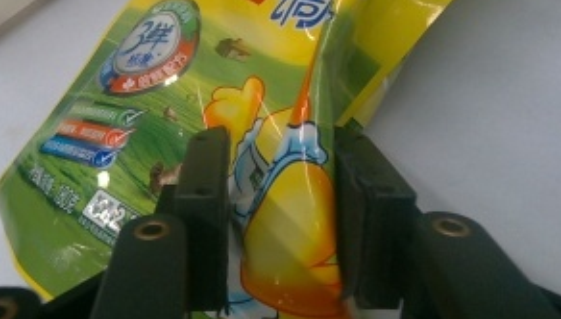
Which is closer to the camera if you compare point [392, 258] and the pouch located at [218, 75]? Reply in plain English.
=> Point [392, 258], by the look of it.
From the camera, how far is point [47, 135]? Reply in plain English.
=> I'd estimate 0.132 m.
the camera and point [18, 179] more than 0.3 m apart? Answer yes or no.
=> No
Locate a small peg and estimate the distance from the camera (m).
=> No small peg in view, so I can't say.
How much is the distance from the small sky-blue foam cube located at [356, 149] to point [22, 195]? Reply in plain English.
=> I don't see any small sky-blue foam cube in this image.
